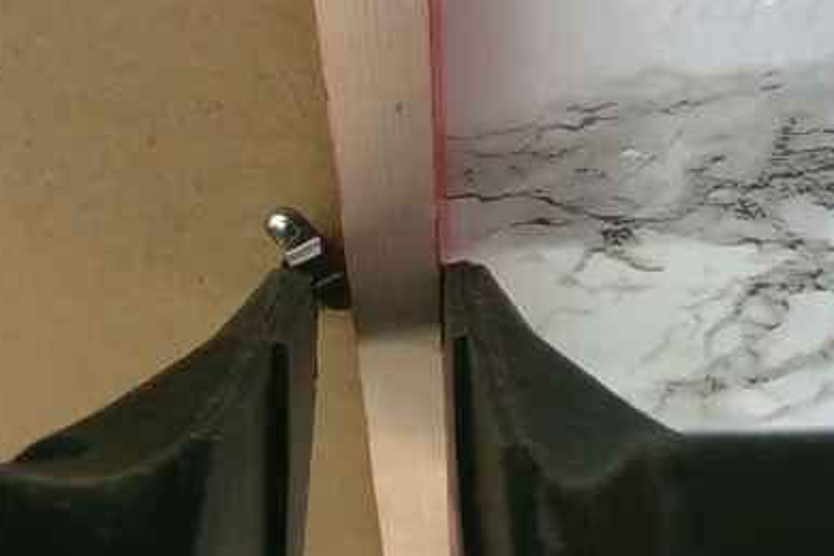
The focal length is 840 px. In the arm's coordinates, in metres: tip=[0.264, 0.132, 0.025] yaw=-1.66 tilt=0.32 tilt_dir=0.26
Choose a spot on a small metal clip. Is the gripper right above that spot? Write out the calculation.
Small metal clip: at (291, 232)
Where the gripper would land: (384, 284)
Error right in the picture: about -0.018 m
Error up in the picture: about 0.004 m
Picture right, in the arm's axes = (cos(yaw), sin(yaw)) = (cos(-1.66), sin(-1.66)) = (-0.089, -0.996)
Picture up, in the arm's axes = (-sin(yaw), cos(yaw)) = (0.996, -0.089)
Move = error right * picture right + error up * picture up = -0.018 * (-0.089, -0.996) + 0.004 * (0.996, -0.089) = (0.006, 0.018) m
Target = tip + move = (0.264, 0.132) + (0.006, 0.018) = (0.270, 0.150) m
Distance to move = sqrt(0.006^2 + 0.018^2) = 0.019 m
Lined up (within 0.02 m)? 0.019 < 0.02, so yes
